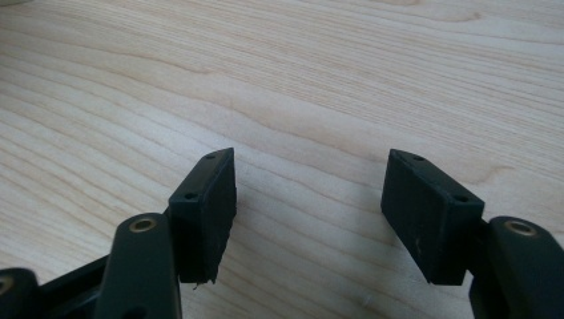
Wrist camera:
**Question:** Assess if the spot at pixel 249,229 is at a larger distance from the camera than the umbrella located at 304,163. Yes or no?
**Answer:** Umbrella not visible

**Question:** Estimate depth: the spot at pixel 81,174. [cm]
**Answer:** Roughly 11.8 centimeters

**Question:** Point to a bare wooden table, then give the depth in cm.
**Answer:** 333,80, 14.0 centimeters

